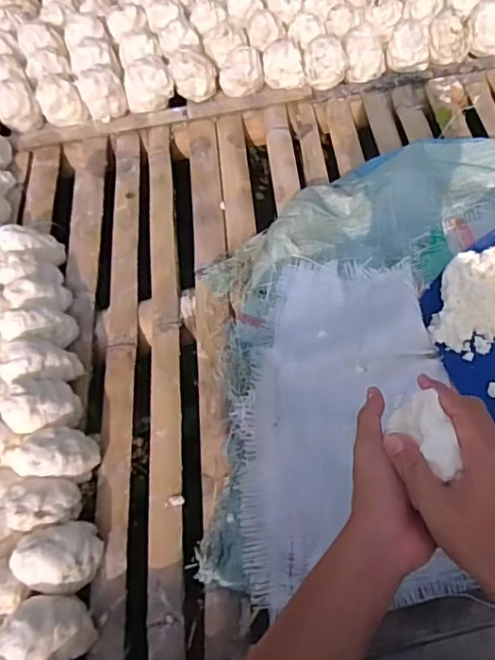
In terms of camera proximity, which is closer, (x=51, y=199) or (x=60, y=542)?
(x=60, y=542)

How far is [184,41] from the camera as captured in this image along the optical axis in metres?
1.095

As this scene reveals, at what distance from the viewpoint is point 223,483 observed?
0.690m

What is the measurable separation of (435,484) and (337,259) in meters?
0.468

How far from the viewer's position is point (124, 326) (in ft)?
2.858

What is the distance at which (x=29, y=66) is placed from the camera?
1.109 meters

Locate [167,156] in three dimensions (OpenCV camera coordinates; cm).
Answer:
(-13.8, -31.5, 105.4)

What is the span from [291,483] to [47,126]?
32.63 inches

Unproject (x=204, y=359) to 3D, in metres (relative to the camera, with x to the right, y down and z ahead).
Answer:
(-0.054, 0.040, 0.811)

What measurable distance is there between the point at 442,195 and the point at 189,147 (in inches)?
18.71

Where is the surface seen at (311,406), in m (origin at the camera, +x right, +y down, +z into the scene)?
(0.085, 0.097, 0.713)

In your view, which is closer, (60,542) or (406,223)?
(60,542)

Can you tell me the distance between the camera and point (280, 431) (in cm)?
69.1

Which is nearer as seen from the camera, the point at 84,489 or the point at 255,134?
the point at 84,489

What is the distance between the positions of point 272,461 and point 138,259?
0.426 m

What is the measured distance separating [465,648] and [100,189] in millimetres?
882

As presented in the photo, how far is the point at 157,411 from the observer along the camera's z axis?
782 millimetres

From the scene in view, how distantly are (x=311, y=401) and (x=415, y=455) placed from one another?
0.303 meters

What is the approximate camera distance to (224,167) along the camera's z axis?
3.304 feet

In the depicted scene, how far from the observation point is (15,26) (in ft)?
3.905

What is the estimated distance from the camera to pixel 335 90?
3.453ft

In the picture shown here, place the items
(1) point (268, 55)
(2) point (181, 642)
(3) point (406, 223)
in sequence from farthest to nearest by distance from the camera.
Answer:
(1) point (268, 55)
(3) point (406, 223)
(2) point (181, 642)

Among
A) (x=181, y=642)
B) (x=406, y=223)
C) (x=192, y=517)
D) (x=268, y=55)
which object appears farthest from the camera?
(x=268, y=55)
